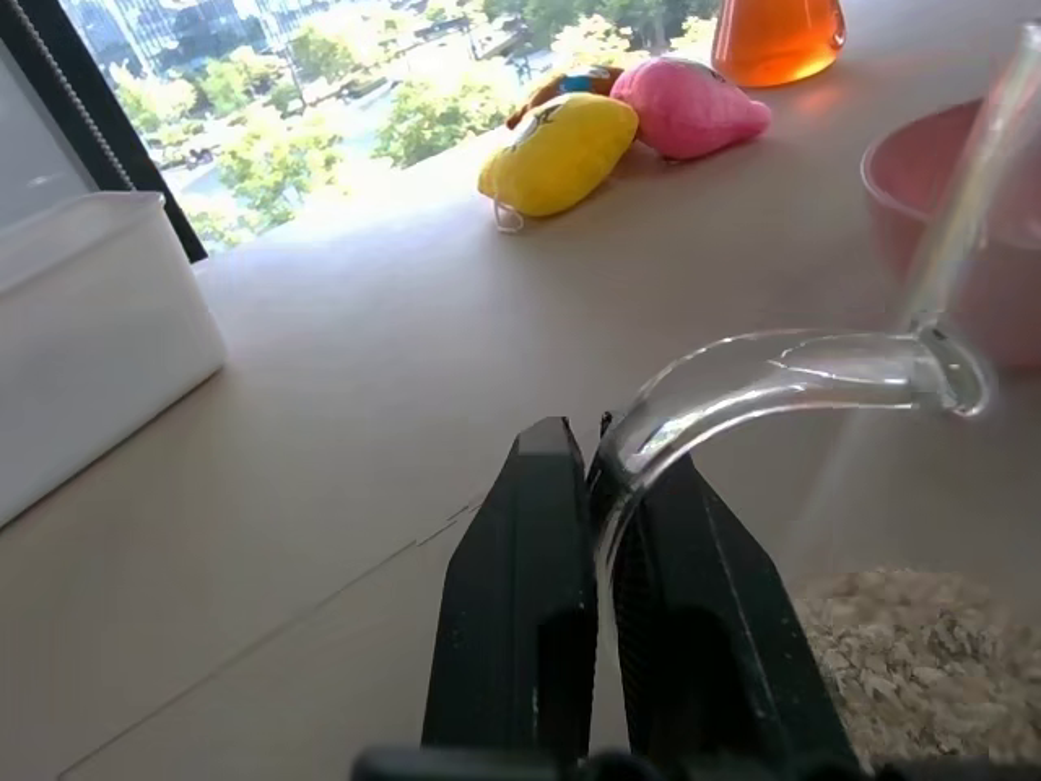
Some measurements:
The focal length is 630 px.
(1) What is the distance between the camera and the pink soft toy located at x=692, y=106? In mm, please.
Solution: It's roughly 362 mm from the lens.
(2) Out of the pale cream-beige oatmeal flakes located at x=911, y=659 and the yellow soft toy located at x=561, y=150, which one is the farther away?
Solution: The yellow soft toy is the more distant one.
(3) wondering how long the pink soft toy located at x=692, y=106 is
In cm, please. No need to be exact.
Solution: Around 8 cm, longest side.
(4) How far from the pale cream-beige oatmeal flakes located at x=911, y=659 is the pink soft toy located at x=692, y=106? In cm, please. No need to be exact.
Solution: 33 cm or so.
